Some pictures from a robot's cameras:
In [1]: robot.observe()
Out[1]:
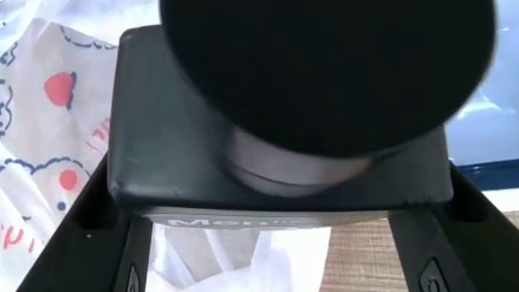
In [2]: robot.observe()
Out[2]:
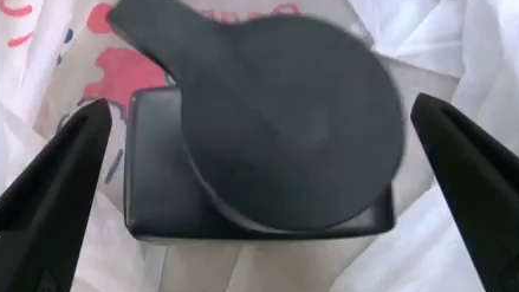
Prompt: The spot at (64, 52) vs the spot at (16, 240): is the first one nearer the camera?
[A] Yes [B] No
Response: [B]

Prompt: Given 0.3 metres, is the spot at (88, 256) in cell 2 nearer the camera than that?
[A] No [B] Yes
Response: [B]

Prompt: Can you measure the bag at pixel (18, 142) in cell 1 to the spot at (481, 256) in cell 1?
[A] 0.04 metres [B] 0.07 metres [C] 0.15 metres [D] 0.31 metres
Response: [D]

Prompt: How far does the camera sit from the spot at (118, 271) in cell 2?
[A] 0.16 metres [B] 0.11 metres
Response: [A]

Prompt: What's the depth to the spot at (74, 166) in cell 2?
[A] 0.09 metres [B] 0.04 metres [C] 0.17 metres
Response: [A]

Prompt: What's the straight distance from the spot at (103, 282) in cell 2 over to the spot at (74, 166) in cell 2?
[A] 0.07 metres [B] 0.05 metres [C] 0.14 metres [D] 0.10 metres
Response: [D]

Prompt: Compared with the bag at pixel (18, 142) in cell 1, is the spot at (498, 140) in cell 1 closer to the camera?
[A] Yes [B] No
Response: [A]

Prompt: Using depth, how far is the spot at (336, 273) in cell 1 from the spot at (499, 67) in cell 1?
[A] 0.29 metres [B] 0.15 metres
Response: [B]

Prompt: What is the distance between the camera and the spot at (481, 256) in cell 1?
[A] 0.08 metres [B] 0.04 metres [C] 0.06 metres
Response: [A]

